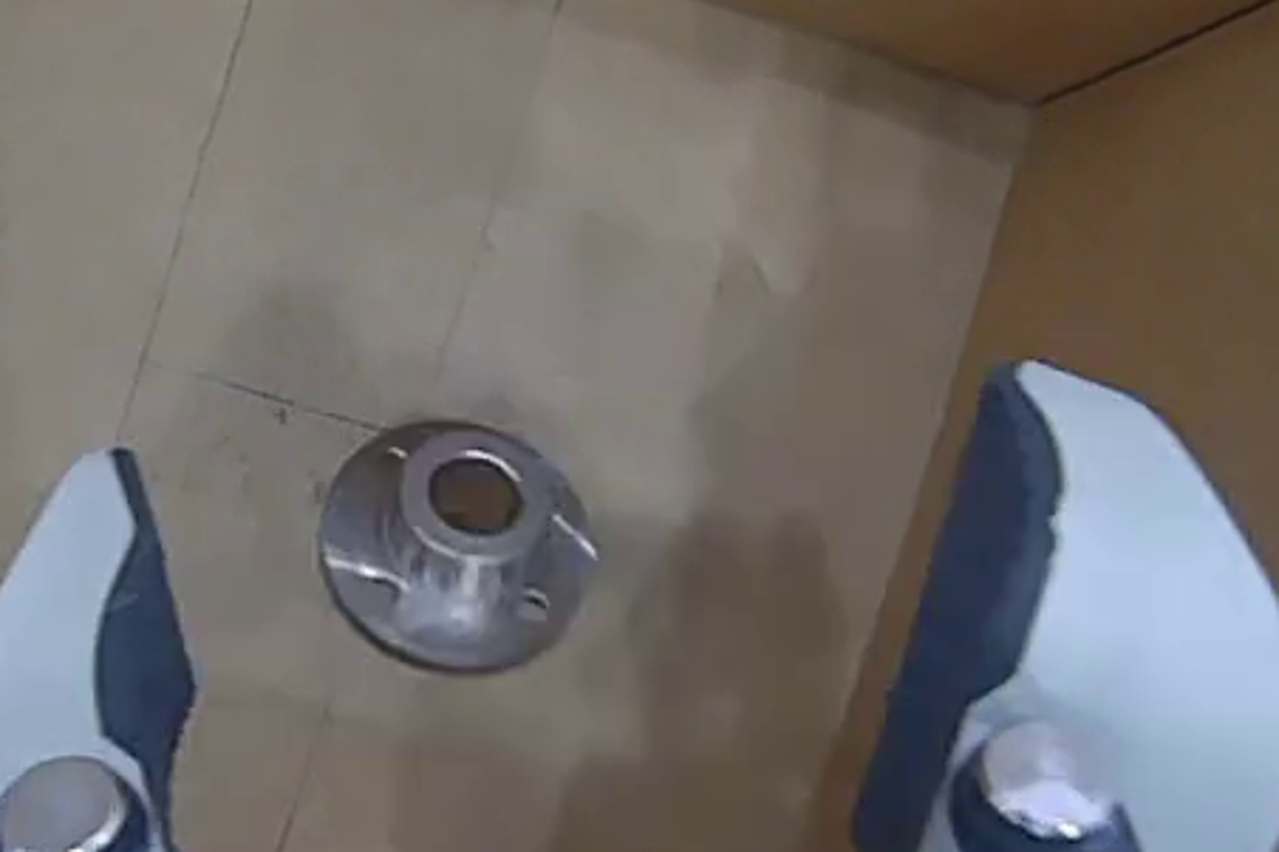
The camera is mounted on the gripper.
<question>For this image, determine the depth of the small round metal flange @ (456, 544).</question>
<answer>Approximately 0.302 meters.</answer>
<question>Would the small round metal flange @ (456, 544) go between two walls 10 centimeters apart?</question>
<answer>Yes.</answer>
